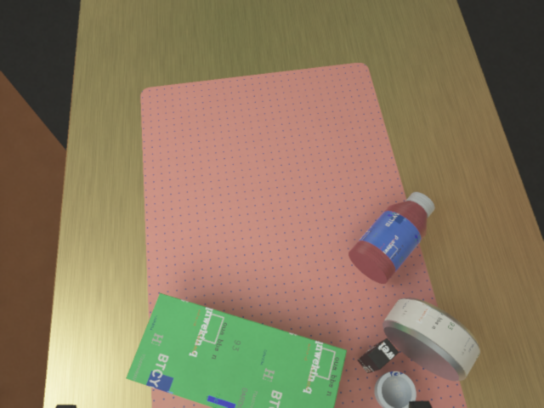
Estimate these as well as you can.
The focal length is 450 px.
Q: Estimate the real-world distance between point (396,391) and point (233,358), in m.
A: 0.17 m
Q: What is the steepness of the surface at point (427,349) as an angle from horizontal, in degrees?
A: 89°
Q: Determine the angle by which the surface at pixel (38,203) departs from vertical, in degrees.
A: 0°
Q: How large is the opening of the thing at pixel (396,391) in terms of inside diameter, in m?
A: 0.03 m
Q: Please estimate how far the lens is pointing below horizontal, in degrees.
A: 66°
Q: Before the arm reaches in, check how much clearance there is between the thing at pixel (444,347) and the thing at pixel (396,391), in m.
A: 0.02 m
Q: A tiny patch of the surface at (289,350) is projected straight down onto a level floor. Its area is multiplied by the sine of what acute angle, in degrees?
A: 90°
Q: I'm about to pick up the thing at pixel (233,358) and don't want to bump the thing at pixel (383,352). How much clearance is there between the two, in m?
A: 0.02 m
